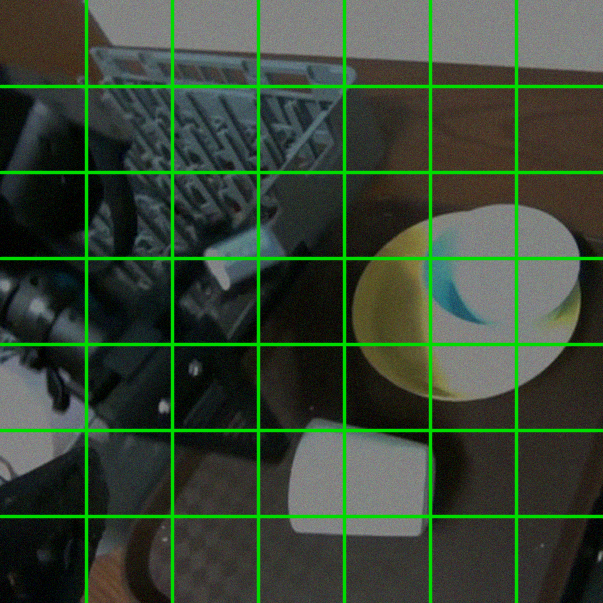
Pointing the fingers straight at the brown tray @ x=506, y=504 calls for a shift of 9.3 cm right and 20.6 cm down.
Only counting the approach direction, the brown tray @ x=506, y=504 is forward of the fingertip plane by 20.3 cm.
